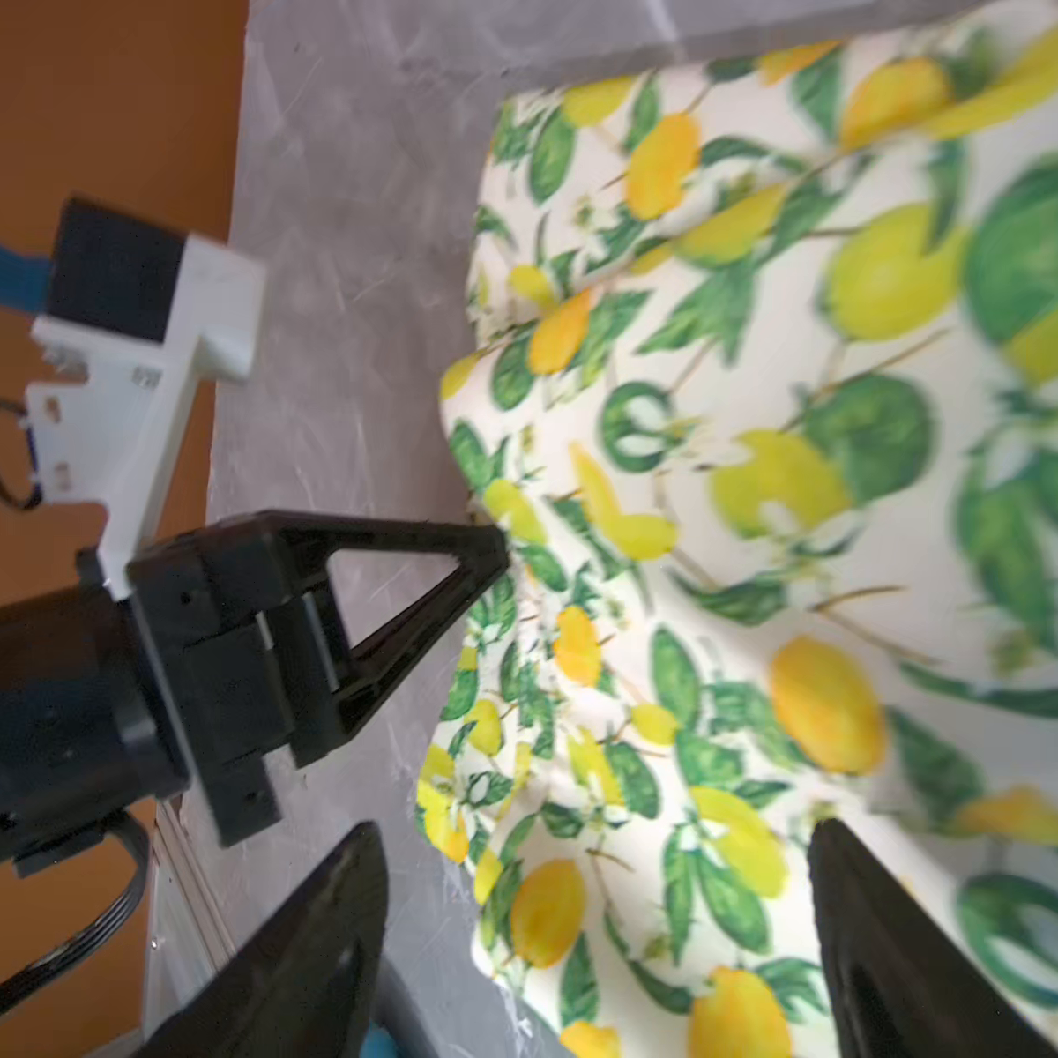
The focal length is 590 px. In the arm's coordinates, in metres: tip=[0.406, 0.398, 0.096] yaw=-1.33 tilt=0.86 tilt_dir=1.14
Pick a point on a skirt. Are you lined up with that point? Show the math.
Skirt: pixel (869, 503)
Going straight down, the gripper lands at: (739, 761)
Error right in the picture ≈ 0.031 m
Error up in the picture ≈ 0.052 m
Picture right, in the arm's axes = (cos(yaw), sin(yaw)) = (cos(-1.33), sin(-1.33)) = (0.238, -0.971)
Picture up, in the arm's axes = (-sin(yaw), cos(yaw)) = (0.971, 0.238)
Move = error right · picture right + error up · picture up = 0.031 · (0.238, -0.971) + 0.052 · (0.971, 0.238) = (0.058, -0.018) m
Goal = tip + move = (0.406, 0.398) + (0.058, -0.018) = (0.464, 0.380) m
Length of the move = √(0.058² + (-0.018)²) = 0.061 m
Lined up (within 0.02 m)? 0.061 ≥ 0.02, so no
